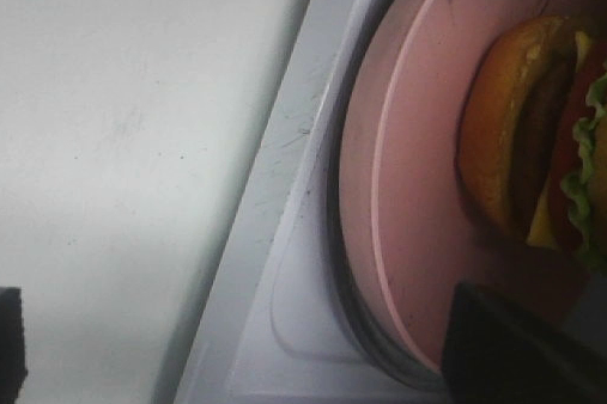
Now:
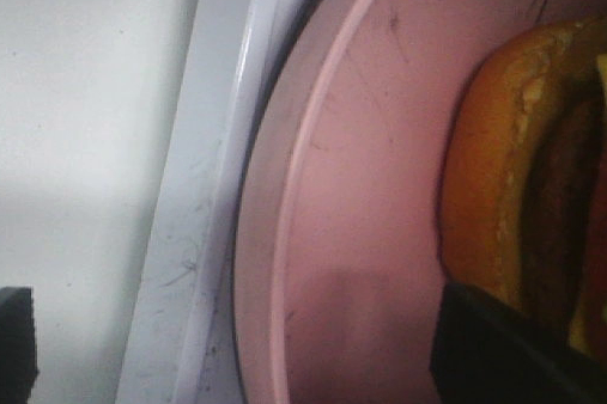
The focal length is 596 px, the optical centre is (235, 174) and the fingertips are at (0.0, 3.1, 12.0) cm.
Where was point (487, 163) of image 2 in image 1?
[499, 93]
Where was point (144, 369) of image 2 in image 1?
[260, 199]
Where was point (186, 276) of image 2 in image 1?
[301, 138]
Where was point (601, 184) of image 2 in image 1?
[569, 106]
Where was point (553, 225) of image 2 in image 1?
[536, 134]
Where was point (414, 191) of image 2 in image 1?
[446, 113]
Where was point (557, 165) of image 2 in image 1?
[542, 98]
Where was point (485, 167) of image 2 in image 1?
[497, 96]
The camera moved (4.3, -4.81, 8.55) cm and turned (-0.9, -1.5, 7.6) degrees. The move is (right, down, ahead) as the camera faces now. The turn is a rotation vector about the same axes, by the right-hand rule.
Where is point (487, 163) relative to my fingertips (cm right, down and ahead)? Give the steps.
In image 1: (499, 93)
Lens distortion: small
With the camera's turn undone = (499, 93) rotated by (0.9, 1.5, -7.6) degrees = (505, 47)
Parallax in y = 47 - 163 = -116 px
Pixels from centre = 47 - 174 = -127 px
Depth = (focal length * move down - pixels from centre * move ahead) / parallax = (596 * (-4.81) - (-127) * 8.55) / (-116) = (-2866.76 - (-1085.85)) / (-116) = -1780.91 / (-116) = 15.4 cm
Right of the camera = (x - centre x) * depth / focal length = (487 - 235) * 15.4 / 596 = 6.5 cm
Down from the camera = (y - centre y) * depth / focal length = (163 - 174) * 15.4 / 596 = -0.3 cm
Offset = (right, down, depth) - fingertips = (6.5, -0.3, 15.4) - (0.0, 3.1, 12.0) = (6.5, -3.4, 3.4) cm
Between the fingers? no
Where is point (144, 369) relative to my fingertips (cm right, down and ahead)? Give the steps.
In image 1: (260, 199)
Lens distortion: small
With the camera's turn undone = (260, 199) rotated by (0.9, 1.5, -7.6) degrees = (278, 185)
Parallax in y = 185 - 369 = -184 px
Pixels from centre = 185 - 174 = 11 px
Depth = (focal length * move down - pixels from centre * move ahead) / parallax = (596 * (-4.81) - 11 * 8.55) / (-184) = (-2866.76 - 94.05) / (-184) = -2960.81 / (-184) = 16.1 cm
Right of the camera = (x - centre x) * depth / focal length = (144 - 235) * 16.1 / 596 = -2.5 cm
Down from the camera = (y - centre y) * depth / focal length = (369 - 174) * 16.1 / 596 = 5.3 cm
Offset = (right, down, depth) - fingertips = (-2.5, 5.3, 16.1) - (0.0, 3.1, 12.0) = (-2.5, 2.2, 4.1) cm
Between the fingers? no
